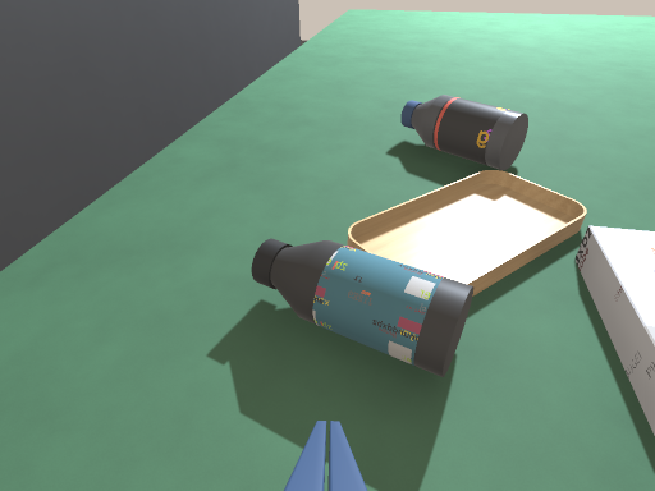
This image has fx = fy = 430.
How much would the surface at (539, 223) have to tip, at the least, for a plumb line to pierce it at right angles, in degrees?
0
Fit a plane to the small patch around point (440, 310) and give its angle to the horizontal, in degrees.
29
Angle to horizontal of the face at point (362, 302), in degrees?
52
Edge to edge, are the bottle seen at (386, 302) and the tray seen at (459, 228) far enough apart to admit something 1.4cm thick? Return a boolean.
false
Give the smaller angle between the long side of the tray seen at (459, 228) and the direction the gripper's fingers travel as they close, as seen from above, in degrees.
37
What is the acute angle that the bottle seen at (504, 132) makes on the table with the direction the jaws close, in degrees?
42
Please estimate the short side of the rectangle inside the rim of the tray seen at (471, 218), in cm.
9.5
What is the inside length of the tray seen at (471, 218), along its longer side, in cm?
18.3
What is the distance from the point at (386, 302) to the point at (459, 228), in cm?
15.9
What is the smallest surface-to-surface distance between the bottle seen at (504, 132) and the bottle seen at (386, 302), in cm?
22.0
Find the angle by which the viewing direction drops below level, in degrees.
36
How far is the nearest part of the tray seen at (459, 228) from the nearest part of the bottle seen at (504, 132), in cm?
1.7
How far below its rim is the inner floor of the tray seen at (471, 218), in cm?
1.4
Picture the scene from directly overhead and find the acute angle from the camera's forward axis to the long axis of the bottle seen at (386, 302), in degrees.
60
